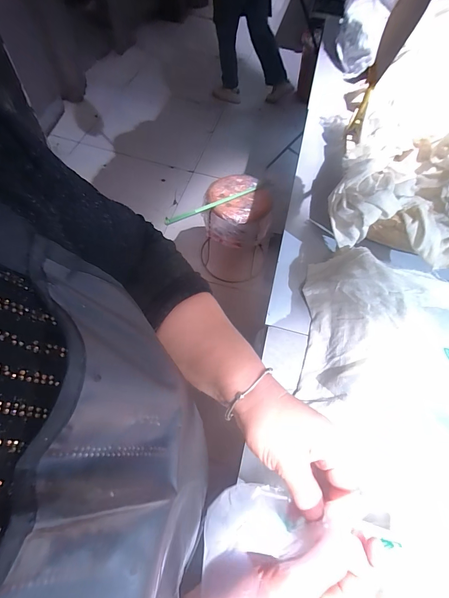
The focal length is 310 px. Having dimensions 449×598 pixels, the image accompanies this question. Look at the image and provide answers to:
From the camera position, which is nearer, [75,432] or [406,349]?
[75,432]

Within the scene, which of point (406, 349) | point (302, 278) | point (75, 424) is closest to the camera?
point (75, 424)

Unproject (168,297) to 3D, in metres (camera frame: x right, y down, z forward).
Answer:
(-0.057, -0.002, 0.314)

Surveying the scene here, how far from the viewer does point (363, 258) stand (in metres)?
0.611

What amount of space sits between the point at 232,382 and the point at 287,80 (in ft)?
9.231

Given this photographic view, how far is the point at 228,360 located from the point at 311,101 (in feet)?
3.603

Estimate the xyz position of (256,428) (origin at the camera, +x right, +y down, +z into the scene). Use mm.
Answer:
(28, 113, 269)

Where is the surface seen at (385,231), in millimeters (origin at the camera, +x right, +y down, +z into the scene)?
(338, -140, 646)

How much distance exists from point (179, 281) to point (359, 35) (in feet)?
3.952

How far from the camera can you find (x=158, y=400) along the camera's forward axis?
0.620 feet

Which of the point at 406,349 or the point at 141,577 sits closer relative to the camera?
the point at 141,577

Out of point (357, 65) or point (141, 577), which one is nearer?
point (141, 577)

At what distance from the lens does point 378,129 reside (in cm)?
70.3

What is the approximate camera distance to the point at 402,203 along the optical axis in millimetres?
587

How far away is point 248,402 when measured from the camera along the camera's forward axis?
0.920 ft

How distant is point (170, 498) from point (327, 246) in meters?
0.675

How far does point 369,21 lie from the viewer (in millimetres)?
973

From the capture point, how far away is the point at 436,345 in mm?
487

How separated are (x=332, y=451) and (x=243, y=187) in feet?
4.435

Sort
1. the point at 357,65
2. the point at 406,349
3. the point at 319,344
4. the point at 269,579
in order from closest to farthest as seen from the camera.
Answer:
1. the point at 269,579
2. the point at 406,349
3. the point at 319,344
4. the point at 357,65

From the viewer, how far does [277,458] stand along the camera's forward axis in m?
0.256

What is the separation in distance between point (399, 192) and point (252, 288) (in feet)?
4.269

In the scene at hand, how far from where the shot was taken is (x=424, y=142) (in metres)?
0.711
